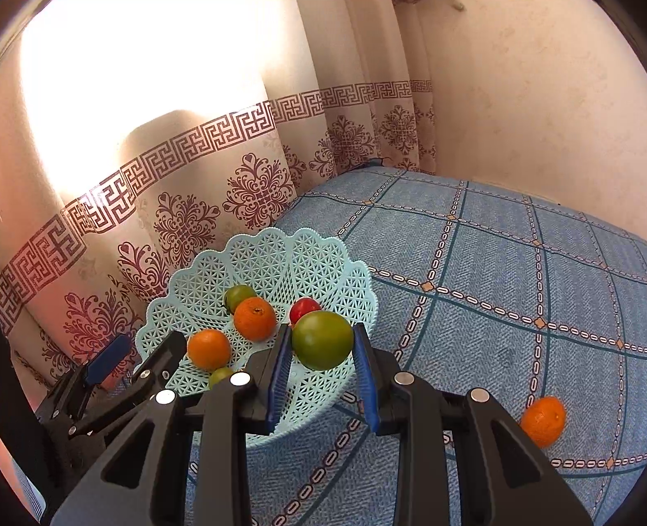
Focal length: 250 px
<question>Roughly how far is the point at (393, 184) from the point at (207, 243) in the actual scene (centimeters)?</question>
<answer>34.0 cm</answer>
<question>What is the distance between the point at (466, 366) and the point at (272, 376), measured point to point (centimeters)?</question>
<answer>16.4 cm</answer>
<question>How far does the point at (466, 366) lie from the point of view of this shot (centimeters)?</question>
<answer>16.9 cm</answer>
